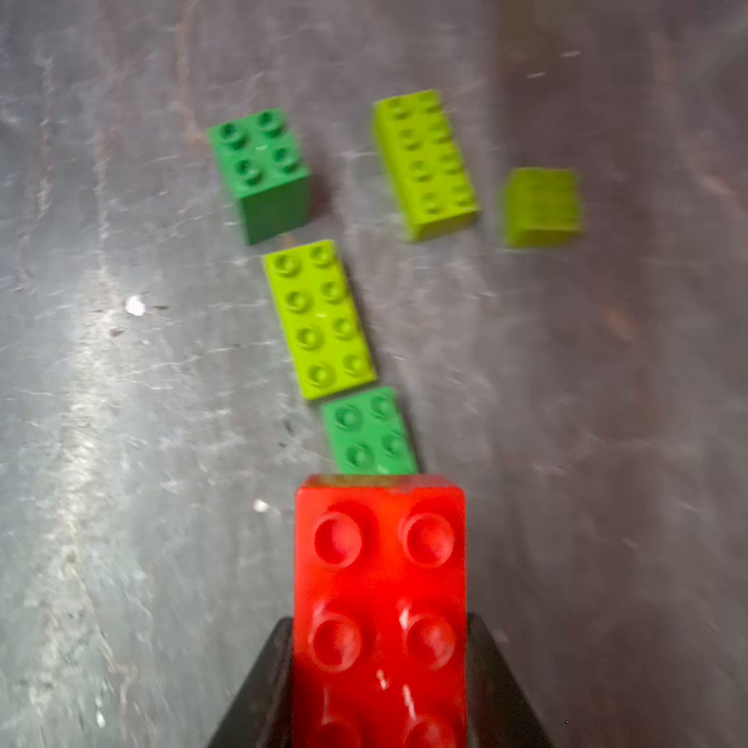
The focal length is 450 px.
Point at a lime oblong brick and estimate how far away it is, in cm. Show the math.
Position in the image: (307, 271)
Opposite edges: (297, 247), (341, 391)
Size in the image = sqrt((341 - 297)**2 + (391 - 247)**2) = 151 px
True size ~ 6.4 cm
Distance = focal length * true size / size in the image = 450 * 6.4 / 151 = 19.1 cm
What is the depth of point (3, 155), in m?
0.207
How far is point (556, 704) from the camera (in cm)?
20.7
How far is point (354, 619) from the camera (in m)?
0.079
